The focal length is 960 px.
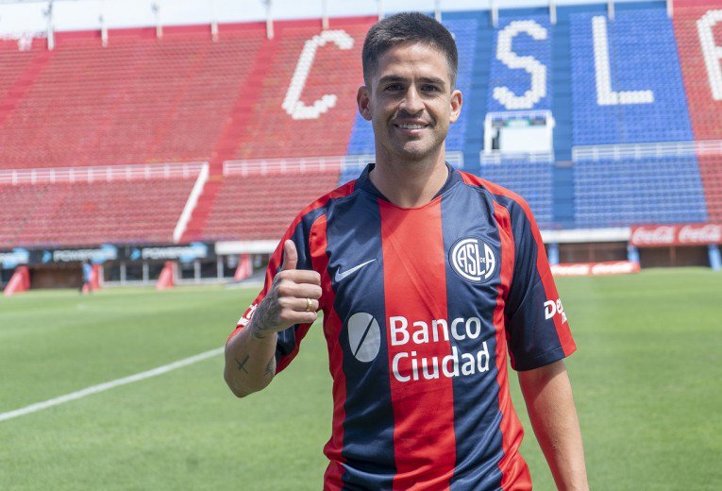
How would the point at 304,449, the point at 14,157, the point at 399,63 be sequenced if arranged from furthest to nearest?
the point at 14,157, the point at 304,449, the point at 399,63

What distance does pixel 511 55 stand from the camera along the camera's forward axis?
4331cm

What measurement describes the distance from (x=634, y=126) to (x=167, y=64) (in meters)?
21.8

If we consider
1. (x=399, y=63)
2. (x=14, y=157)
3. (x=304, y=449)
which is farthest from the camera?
(x=14, y=157)

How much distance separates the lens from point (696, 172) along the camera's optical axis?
117 feet

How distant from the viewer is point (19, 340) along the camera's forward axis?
1511cm

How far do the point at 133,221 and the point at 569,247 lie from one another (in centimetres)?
1624

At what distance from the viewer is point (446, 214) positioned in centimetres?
267

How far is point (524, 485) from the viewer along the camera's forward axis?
8.64 feet

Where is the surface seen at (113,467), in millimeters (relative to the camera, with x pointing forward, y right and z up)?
(6355, -1644, -1478)

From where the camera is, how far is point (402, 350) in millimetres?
2516

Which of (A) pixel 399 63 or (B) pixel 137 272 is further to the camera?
(B) pixel 137 272

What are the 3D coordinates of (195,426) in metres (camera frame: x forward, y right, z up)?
(7.72, -1.33, -1.46)

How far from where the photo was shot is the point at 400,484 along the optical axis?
2.47m

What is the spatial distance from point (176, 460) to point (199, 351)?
6319 mm

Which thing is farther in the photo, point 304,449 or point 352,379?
point 304,449

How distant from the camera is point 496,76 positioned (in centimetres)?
4228

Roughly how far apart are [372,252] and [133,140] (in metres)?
40.0

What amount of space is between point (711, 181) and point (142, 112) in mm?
24266

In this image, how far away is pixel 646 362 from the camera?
1072cm

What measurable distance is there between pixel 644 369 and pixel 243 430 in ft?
15.6

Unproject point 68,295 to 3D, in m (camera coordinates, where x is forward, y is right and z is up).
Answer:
(30.20, -9.25, -1.57)

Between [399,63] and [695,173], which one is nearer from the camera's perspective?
[399,63]
